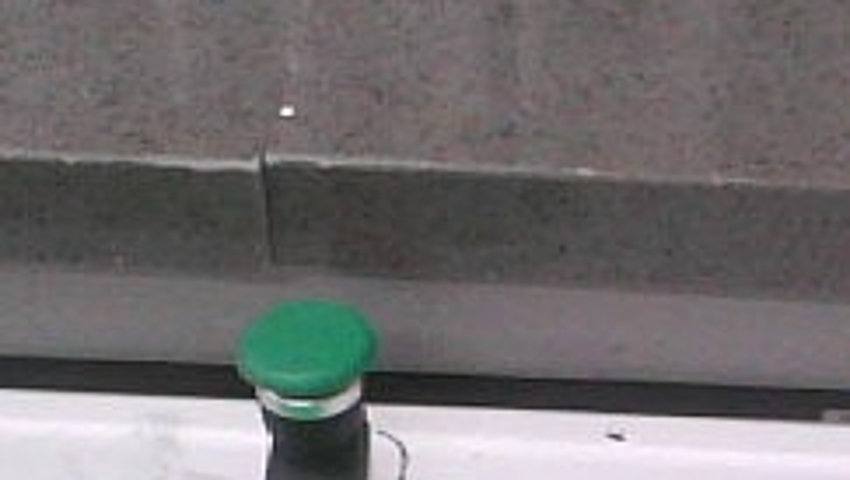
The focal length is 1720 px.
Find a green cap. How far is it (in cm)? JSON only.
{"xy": [306, 348], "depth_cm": 47.7}
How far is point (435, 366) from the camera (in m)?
0.578
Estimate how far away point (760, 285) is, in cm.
53.1
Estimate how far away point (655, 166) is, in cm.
51.7
